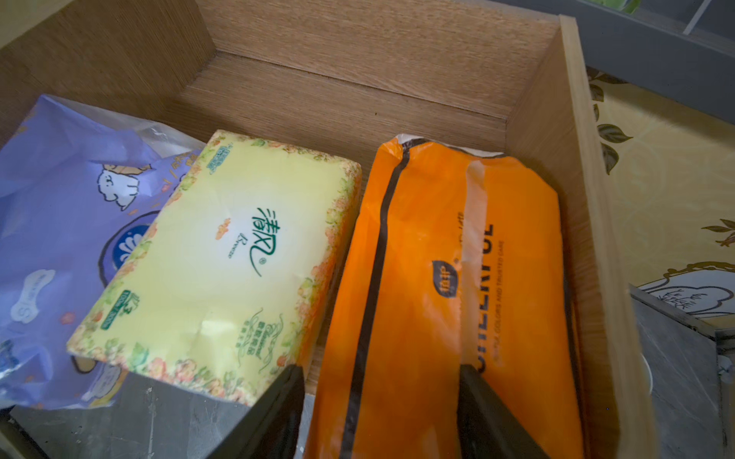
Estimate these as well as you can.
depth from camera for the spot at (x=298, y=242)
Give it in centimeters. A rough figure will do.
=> 12
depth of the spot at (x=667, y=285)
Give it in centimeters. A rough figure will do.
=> 49
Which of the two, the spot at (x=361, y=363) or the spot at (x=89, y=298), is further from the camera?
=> spot at (x=89, y=298)
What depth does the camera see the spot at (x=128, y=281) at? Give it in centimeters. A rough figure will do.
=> 11
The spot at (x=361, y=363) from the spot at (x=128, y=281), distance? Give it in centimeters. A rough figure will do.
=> 11
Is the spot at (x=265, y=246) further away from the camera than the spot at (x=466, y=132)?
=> No.
